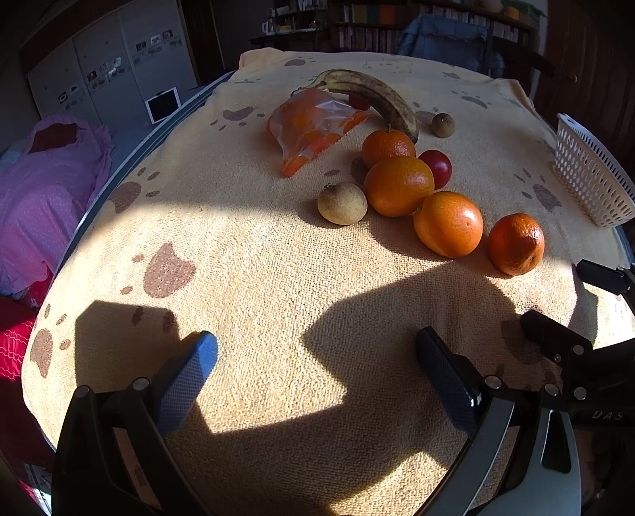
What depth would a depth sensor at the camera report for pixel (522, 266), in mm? 104 millimetres
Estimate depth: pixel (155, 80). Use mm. 2093 millimetres
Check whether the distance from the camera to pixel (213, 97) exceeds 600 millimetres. no
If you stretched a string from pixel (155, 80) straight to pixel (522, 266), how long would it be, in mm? 3941 millimetres
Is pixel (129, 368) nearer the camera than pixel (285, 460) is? no
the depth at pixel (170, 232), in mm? 155 millimetres
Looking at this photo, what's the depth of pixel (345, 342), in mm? 111 millimetres
